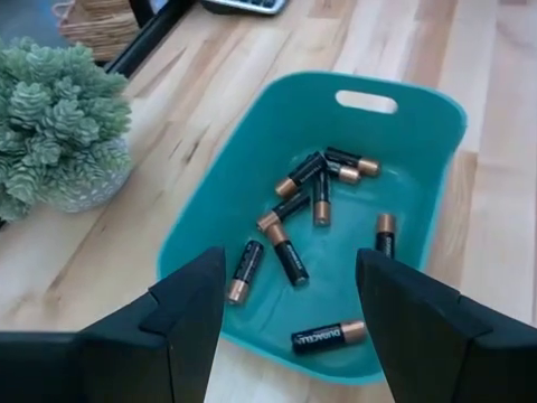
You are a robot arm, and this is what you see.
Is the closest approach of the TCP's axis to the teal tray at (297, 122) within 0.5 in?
No
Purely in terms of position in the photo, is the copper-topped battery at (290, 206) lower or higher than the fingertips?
Higher
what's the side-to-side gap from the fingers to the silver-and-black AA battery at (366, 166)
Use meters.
0.078 right
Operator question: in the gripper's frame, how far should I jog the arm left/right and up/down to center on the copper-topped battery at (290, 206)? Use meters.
0.014 right / 0.047 down
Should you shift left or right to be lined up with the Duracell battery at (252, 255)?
left
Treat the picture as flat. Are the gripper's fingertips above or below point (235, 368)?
Above
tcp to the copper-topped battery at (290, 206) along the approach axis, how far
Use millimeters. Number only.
181
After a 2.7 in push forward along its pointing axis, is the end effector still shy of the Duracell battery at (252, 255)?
Yes
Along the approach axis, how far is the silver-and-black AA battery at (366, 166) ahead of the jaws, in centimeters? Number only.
20.0
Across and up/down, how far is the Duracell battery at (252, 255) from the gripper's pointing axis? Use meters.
0.016 left / 0.075 down
